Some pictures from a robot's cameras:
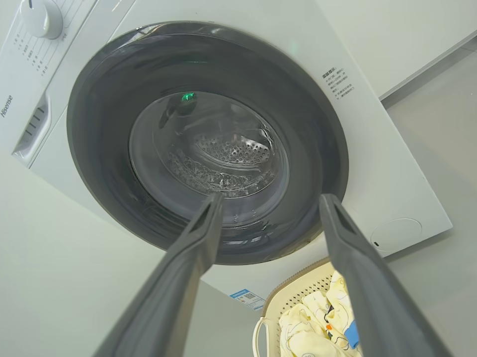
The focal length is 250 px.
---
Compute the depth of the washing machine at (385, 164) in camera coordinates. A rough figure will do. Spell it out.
thirty-nine centimetres

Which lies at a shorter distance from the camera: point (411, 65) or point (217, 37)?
point (217, 37)

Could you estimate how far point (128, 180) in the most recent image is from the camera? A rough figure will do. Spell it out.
forty-six centimetres

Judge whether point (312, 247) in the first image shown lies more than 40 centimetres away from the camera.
yep

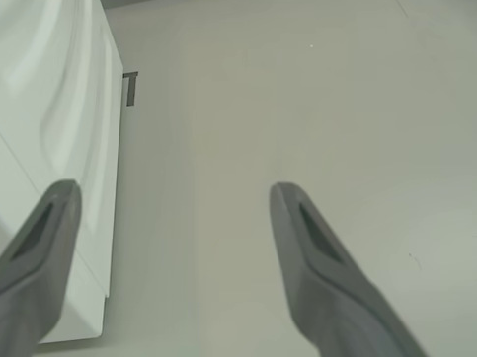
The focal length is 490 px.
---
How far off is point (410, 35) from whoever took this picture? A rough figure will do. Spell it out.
seventy-two centimetres

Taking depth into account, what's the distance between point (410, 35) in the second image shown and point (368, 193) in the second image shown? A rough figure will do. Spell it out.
twenty-nine centimetres

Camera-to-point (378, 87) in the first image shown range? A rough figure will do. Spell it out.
eighty-seven centimetres

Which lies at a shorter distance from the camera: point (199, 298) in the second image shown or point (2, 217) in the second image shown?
point (2, 217) in the second image shown

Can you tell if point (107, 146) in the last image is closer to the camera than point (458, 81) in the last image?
yep

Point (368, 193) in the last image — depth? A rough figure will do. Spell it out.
fifty-six centimetres

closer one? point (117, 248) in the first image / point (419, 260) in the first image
point (419, 260) in the first image

